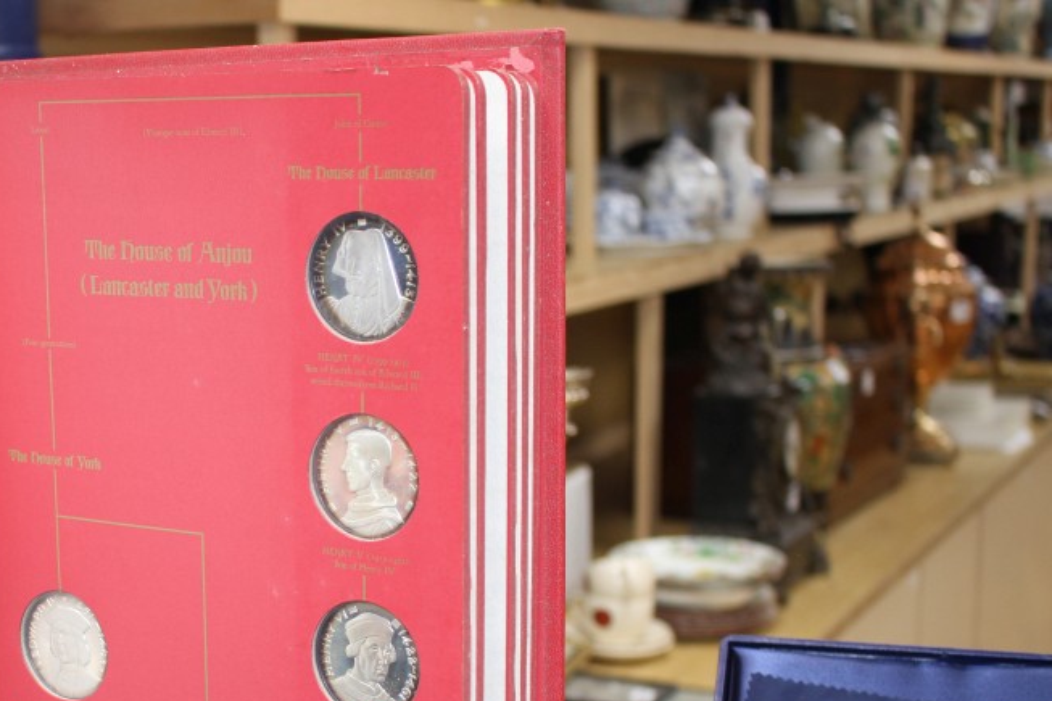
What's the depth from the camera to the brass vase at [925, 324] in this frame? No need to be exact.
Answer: around 2.87 meters
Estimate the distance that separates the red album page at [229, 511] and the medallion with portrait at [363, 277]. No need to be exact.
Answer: around 0.10 meters
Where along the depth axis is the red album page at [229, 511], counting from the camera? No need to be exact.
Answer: around 0.85 meters
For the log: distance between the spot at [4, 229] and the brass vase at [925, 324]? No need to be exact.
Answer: around 2.17 meters
